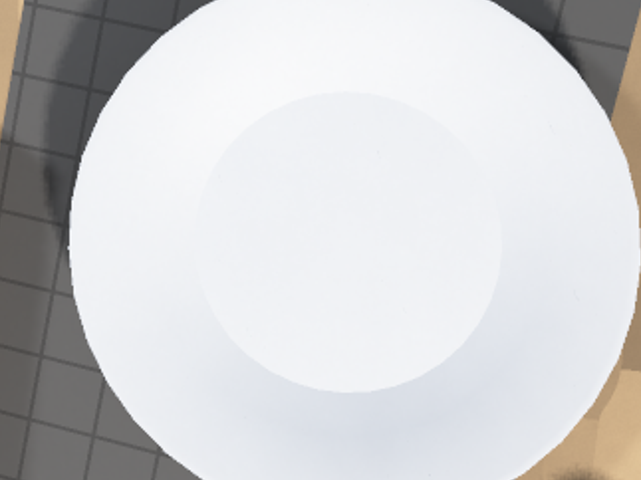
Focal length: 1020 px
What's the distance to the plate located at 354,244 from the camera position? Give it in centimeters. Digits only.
35.0
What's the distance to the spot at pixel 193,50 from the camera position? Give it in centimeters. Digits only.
32.7
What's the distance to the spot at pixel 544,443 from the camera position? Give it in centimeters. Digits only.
33.9
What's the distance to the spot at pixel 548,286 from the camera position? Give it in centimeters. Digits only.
34.2
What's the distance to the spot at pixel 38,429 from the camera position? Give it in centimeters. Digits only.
37.4
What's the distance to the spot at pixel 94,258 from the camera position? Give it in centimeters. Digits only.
34.1
